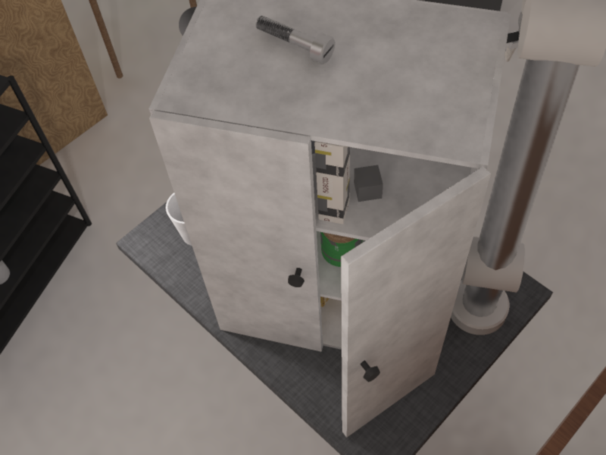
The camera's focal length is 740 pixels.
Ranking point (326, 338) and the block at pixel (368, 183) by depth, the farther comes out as point (326, 338).
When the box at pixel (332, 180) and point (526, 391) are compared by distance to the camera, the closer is the box at pixel (332, 180).
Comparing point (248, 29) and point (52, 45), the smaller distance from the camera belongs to point (248, 29).
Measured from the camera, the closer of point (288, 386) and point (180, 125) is point (180, 125).
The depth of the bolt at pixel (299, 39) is one hundred centimetres.
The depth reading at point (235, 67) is one hundred one centimetres.
